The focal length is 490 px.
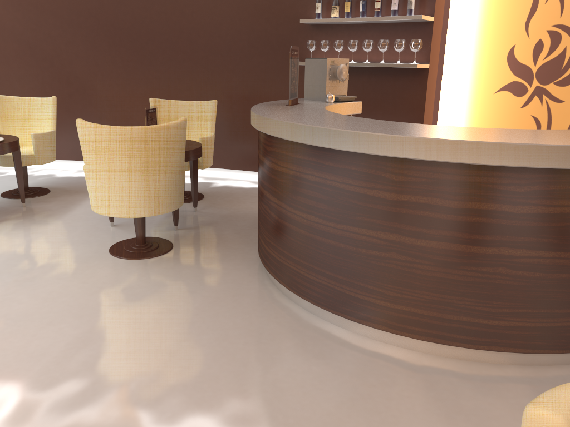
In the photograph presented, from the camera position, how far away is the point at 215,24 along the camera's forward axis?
5.74 m

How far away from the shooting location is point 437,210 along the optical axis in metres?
2.26

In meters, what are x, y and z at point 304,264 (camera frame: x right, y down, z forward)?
(0.11, 0.29, 2.80)

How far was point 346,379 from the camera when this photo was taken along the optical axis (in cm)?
229

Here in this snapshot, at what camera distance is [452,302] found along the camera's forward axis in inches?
92.5

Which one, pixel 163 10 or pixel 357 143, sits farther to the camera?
pixel 163 10

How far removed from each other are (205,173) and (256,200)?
57.4 inches

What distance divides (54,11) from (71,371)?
5212 millimetres

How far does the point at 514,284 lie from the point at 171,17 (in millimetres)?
5049

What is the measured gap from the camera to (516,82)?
4.90 meters

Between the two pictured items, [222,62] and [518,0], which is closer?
[518,0]

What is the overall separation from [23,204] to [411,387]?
4.14 meters

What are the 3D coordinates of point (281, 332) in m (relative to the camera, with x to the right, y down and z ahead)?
(-0.02, 0.64, 2.68)

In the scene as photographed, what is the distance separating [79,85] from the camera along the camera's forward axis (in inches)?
246

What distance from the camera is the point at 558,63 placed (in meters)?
4.57

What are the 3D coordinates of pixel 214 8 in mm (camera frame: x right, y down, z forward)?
(-818, -2364, 5689)

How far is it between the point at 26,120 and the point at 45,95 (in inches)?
42.6

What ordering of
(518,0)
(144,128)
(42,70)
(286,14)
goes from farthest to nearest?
(42,70) > (286,14) > (518,0) > (144,128)

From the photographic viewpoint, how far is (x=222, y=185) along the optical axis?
19.0 feet

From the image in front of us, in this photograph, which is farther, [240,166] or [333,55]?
[240,166]

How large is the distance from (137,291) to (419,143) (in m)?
1.96

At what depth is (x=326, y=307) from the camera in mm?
2730

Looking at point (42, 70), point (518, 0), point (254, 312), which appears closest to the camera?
point (254, 312)
